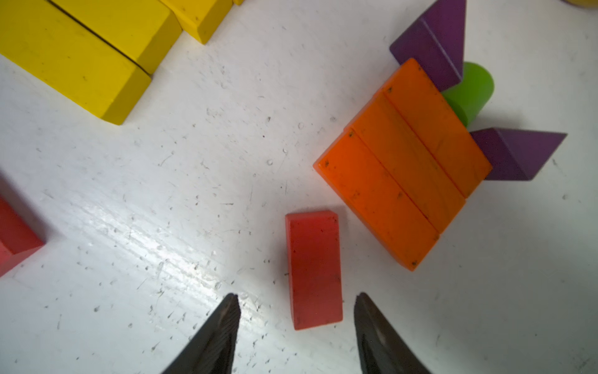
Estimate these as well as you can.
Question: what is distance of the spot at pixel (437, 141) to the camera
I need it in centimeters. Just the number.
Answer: 13.3

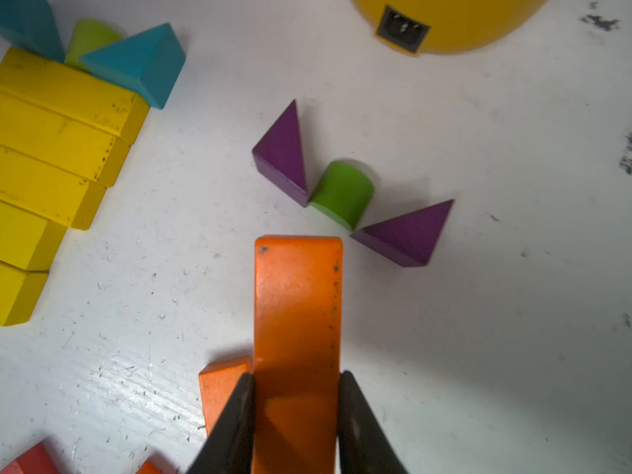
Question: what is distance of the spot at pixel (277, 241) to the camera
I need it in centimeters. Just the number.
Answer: 8.5

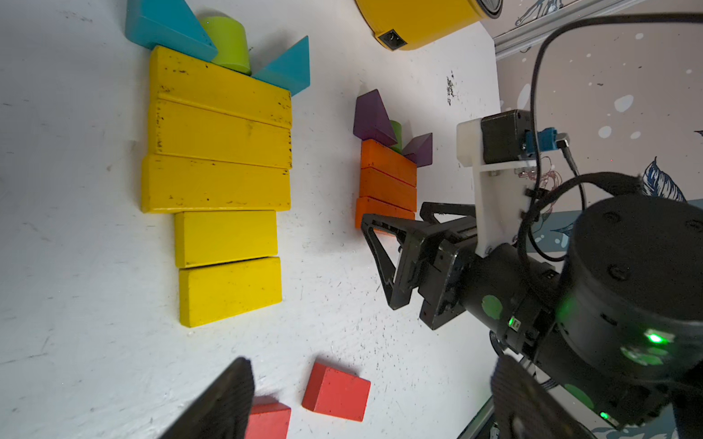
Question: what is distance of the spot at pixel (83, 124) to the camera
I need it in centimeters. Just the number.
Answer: 16.3

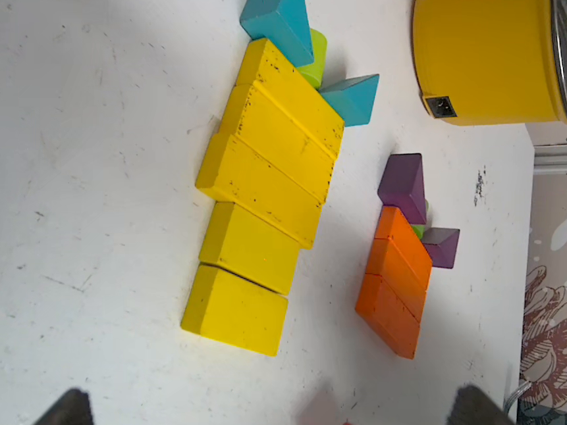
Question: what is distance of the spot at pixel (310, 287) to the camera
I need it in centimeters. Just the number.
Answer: 30.5

